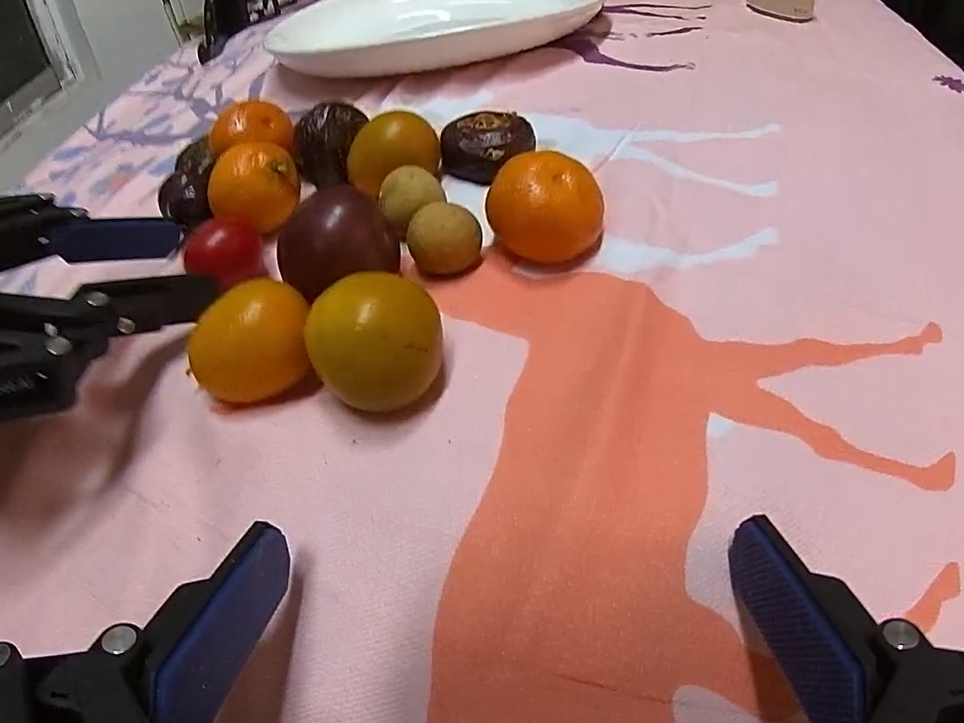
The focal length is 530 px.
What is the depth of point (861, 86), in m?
0.248
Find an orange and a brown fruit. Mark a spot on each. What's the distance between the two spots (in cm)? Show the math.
Orange: at (545, 207), depth ≈ 15.5 cm
Brown fruit: at (339, 235), depth ≈ 14.4 cm
Gap across the image ≈ 6.1 cm
Depth gap = 15.5 - 14.4 = 1.1 cm
Total distance = √(gap across the image² + depth gap²) = √(6.1² + 1.1²) = 6.2 cm
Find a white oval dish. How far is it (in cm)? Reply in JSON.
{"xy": [464, 12], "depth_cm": 36.2}
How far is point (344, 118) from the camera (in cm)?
19.7
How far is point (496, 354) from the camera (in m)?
0.151
